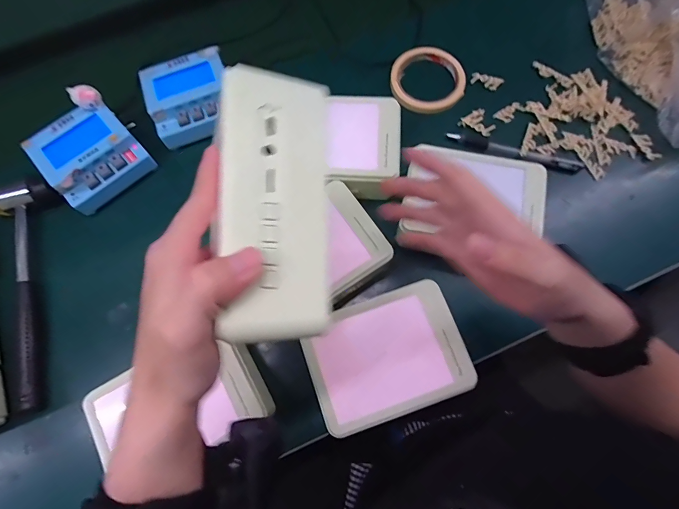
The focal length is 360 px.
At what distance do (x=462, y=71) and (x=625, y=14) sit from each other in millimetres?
237

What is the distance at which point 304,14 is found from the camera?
535 millimetres

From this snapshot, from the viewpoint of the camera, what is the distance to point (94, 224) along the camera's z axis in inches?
18.13

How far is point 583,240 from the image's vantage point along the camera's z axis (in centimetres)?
44.0

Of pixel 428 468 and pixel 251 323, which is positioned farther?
pixel 428 468

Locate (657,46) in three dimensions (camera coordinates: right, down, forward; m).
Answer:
(0.396, -0.259, 0.454)

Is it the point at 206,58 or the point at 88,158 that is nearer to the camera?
the point at 88,158

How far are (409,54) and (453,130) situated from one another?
122 millimetres

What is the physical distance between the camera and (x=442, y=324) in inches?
13.22

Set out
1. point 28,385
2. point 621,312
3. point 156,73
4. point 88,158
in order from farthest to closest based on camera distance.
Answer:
point 156,73 > point 88,158 > point 28,385 > point 621,312

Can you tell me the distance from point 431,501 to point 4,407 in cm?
48.8

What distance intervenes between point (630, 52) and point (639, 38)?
0.018 m

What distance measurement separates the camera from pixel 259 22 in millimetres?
549

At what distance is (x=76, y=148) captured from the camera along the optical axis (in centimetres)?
41.4

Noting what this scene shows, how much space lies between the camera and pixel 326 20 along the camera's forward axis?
0.540 meters

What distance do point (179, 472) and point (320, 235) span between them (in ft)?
0.465

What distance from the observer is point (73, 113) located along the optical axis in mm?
424

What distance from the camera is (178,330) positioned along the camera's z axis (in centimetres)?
15.4

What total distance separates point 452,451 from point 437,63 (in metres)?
0.514

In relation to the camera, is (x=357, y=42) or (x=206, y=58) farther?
(x=357, y=42)

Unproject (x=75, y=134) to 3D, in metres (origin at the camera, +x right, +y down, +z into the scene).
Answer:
(-0.306, -0.139, 0.421)

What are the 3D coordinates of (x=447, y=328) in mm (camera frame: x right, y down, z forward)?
(99, 68, 334)

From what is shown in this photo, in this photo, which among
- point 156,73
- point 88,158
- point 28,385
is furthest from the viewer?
point 156,73
